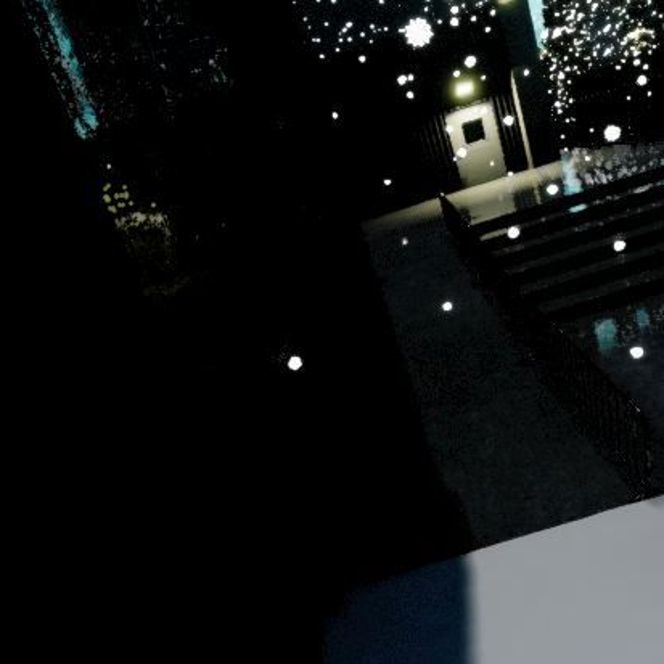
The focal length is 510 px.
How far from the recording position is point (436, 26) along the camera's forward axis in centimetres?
1456

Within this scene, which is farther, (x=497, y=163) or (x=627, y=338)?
(x=497, y=163)

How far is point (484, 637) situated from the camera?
3.69 meters

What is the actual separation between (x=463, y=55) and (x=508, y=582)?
50.1 ft

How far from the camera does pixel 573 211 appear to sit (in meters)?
9.48

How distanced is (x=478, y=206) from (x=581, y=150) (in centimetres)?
736

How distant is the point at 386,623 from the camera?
409cm

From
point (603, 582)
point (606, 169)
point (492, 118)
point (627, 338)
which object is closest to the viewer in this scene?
point (603, 582)

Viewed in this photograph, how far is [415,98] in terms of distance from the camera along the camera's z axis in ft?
50.0

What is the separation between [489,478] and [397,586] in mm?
1360

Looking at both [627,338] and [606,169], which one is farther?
[606,169]

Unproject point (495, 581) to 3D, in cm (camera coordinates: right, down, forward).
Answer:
(128, 188, 405)

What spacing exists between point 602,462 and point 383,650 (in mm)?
2538

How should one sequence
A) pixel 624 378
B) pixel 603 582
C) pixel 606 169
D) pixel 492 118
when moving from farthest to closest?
pixel 492 118, pixel 606 169, pixel 624 378, pixel 603 582

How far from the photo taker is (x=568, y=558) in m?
3.99

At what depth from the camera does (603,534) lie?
13.3ft

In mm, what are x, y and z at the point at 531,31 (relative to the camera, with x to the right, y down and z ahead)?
(6101, -9149, 14319)

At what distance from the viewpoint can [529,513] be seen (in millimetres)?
4598

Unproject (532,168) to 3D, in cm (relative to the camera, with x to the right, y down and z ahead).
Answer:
(653, -532, 1560)

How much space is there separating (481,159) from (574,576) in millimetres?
14394

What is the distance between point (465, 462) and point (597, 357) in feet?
9.06

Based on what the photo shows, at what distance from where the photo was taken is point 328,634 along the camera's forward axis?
4.19 metres

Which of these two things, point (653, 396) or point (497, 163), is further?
point (497, 163)
